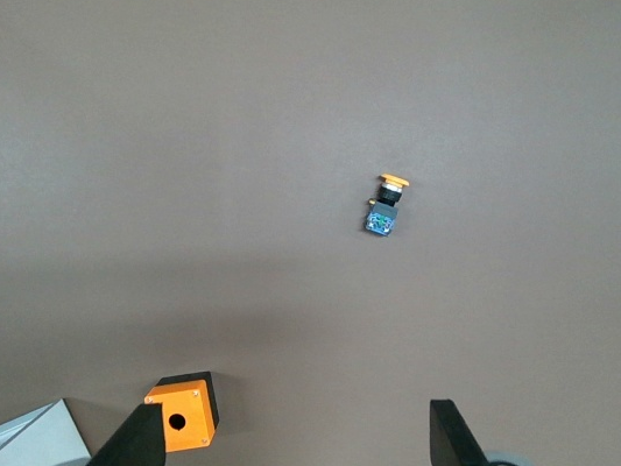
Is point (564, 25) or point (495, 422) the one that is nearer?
point (564, 25)

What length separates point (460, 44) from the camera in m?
0.591

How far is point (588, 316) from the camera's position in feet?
2.026

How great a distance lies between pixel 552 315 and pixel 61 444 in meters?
0.684

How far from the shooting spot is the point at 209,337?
2.051 feet

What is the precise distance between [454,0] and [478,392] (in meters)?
0.535

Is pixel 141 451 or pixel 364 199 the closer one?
pixel 141 451

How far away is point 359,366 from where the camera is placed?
2.056 feet

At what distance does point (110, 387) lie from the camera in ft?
2.066

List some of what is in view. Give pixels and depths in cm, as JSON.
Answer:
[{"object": "orange-capped button", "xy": [385, 209], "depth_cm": 58.4}]

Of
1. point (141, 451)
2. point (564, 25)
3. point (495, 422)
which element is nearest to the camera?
point (141, 451)

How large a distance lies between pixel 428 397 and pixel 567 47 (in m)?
0.514

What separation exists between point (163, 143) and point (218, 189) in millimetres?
93

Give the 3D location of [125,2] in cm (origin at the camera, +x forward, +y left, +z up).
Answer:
(59.5, 23.9, 29.7)

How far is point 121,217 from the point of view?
616 millimetres

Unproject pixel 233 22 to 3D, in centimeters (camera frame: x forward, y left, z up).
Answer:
(59.4, 9.9, 27.3)

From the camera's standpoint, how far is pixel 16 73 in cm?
60.3

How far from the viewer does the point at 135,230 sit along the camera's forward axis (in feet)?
2.023
